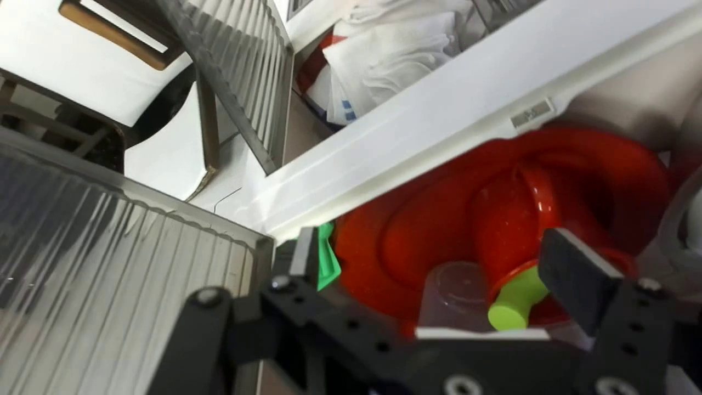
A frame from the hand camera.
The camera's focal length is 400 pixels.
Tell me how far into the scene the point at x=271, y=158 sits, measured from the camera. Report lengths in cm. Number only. 33.4
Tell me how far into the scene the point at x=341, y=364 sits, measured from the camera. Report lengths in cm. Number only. 9.1
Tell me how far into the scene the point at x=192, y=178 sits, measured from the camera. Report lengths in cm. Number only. 106.0
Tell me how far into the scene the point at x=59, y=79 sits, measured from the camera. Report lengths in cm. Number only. 131.9
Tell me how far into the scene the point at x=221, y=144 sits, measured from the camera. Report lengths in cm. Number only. 114.2
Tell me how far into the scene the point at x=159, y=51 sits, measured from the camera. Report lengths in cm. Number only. 105.0
